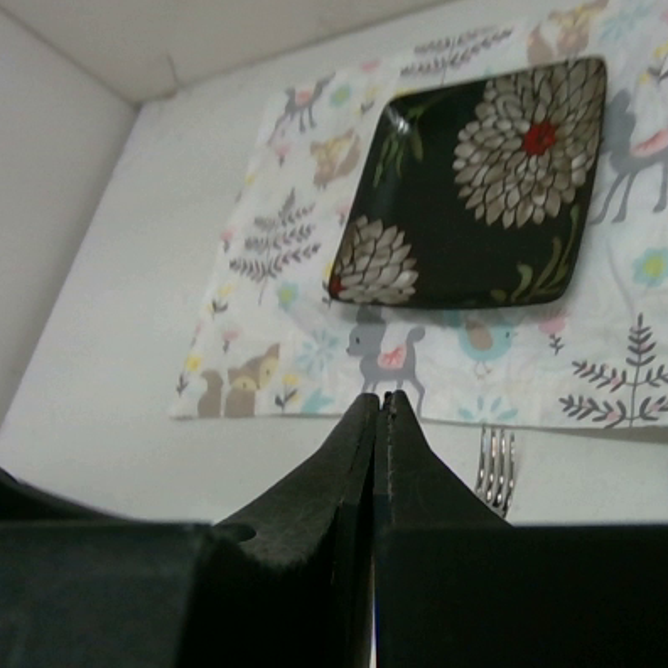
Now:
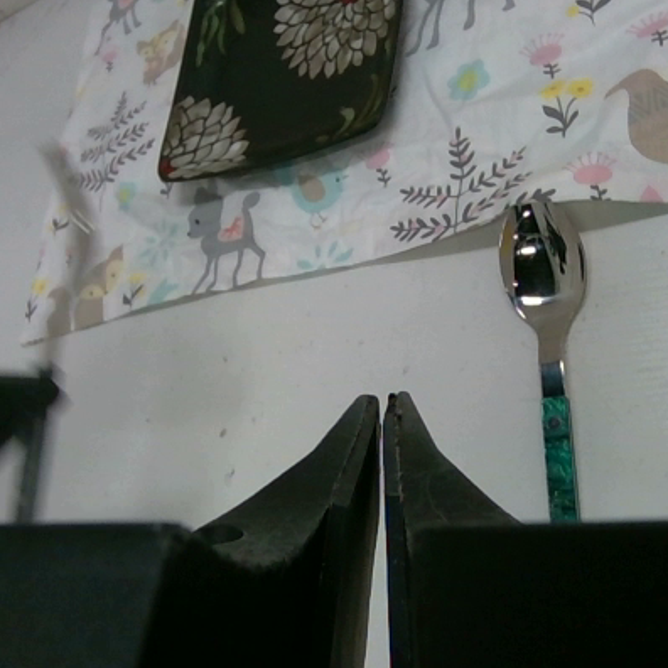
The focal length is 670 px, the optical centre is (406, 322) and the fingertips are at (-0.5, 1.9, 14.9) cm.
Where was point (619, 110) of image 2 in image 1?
out of view
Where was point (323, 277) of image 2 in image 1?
[483, 431]
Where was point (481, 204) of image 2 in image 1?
[660, 404]
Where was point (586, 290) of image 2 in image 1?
out of view
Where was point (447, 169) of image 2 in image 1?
[624, 353]
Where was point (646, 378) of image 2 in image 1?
out of view
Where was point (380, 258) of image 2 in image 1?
[545, 428]
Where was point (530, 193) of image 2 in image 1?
out of view
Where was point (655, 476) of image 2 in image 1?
out of view
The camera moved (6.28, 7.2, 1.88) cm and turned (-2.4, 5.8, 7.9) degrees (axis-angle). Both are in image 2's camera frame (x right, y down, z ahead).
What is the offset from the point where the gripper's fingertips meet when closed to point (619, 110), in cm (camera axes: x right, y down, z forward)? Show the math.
Same point in image 1: out of view, so can't triangulate
Depth by eye ~ 32.9 cm
Right of the camera ~ 10.6 cm
Down from the camera ~ -10.5 cm
Offset = (right, down, depth) - fingertips = (10.6, -10.5, 32.9) - (-0.5, 1.9, 14.9) = (11.1, -12.4, 18.0) cm
Between the fingers? no
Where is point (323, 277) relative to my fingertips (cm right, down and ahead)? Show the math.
Same point in image 1: (483, 431)
Lens distortion: small
With the camera's turn undone = (483, 431) rotated by (2.4, -5.8, -7.9) degrees = (427, 395)
Disparity in y = 395 - 277 = 118 px
Pixels from centre = 395 - 322 = 73 px
Depth = (focal length * move down - pixels from centre * move ahead) / disparity = (670 * 7.2 - 73 * 1.88) / 118 = (4824 - 137.24) / 118 = 4686.76 / 118 = 39.7 cm
Right of the camera = (x - centre x) * depth / focal length = (323 - 406) * 39.7 / 670 = -4.9 cm
Down from the camera = (y - centre y) * depth / focal length = (277 - 322) * 39.7 / 670 = -2.7 cm
Offset = (right, down, depth) - fingertips = (-4.9, -2.7, 39.7) - (-0.5, 1.9, 14.9) = (-4.4, -4.6, 24.8) cm
Between the fingers? no
